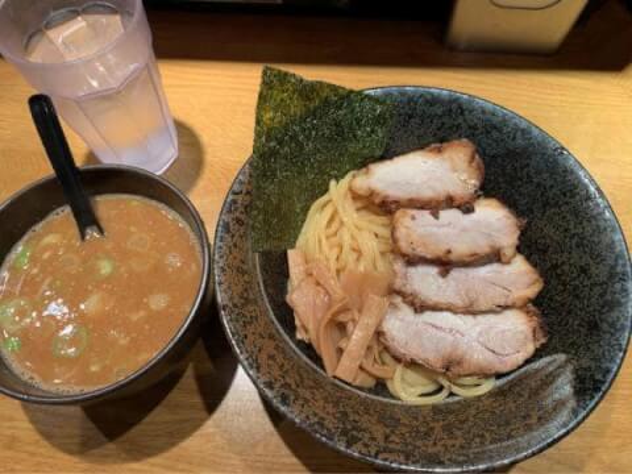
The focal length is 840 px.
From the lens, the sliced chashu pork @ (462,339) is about 43.6 cm away.
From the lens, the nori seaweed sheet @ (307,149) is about 46.9 cm away.
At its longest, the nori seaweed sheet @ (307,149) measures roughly 10.4 cm.
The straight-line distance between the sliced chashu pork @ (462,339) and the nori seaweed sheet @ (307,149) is 13.5 cm.
